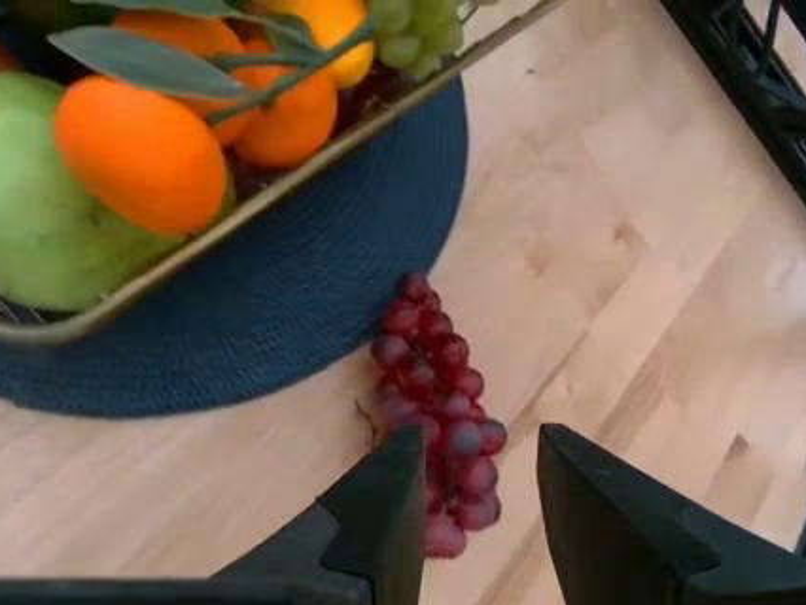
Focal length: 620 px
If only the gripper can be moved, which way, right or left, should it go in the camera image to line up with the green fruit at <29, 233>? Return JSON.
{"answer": "left"}
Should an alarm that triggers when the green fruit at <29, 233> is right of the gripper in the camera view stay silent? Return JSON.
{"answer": "yes"}
